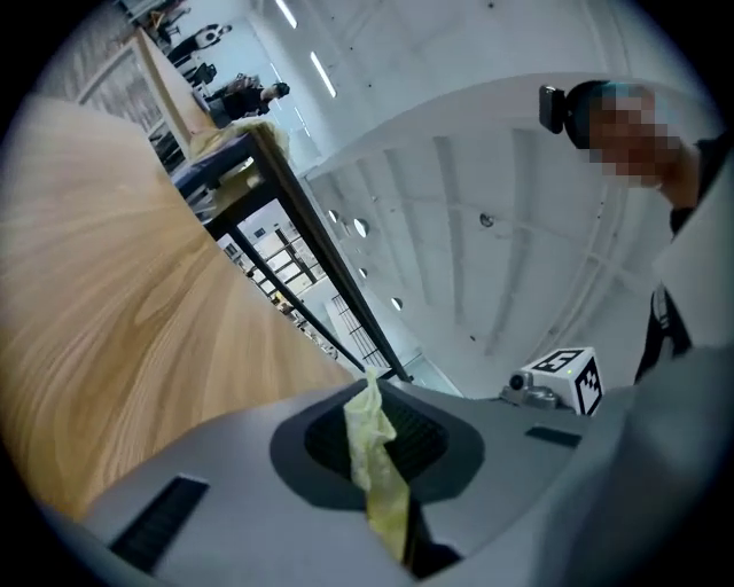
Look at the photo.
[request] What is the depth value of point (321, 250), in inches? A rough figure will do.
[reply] 23
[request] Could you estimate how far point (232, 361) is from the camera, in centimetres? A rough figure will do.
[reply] 21
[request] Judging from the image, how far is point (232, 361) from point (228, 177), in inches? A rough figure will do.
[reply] 24
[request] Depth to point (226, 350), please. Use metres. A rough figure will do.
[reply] 0.22
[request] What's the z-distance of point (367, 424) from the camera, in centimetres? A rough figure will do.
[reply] 8
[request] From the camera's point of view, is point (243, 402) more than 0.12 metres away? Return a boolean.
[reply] true
